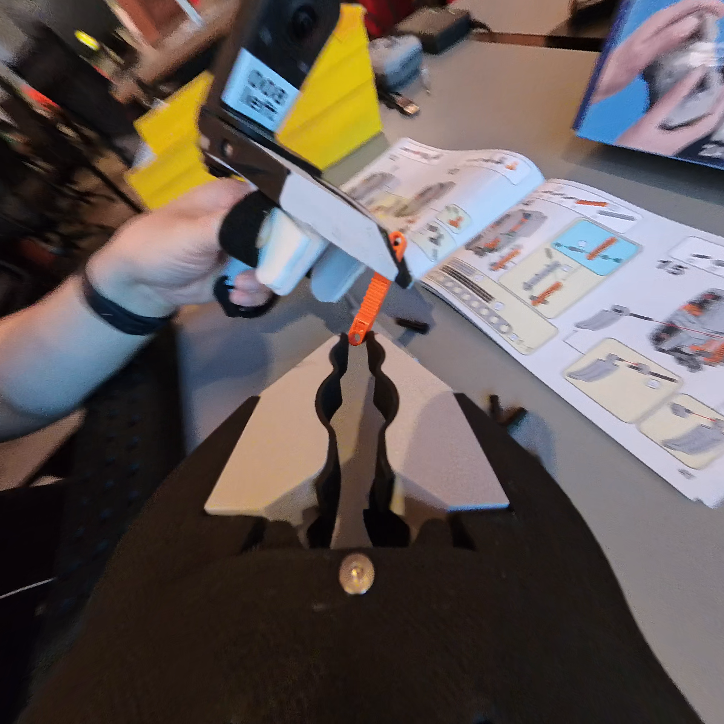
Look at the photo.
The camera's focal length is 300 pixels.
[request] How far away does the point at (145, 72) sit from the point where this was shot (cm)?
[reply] 107.5 cm
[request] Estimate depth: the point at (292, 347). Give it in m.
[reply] 0.247 m
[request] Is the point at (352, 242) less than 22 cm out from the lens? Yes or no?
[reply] yes
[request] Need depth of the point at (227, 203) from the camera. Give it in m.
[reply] 0.193 m
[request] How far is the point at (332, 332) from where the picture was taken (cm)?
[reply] 23.9 cm
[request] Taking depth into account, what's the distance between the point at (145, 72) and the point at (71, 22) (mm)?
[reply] 5570 mm
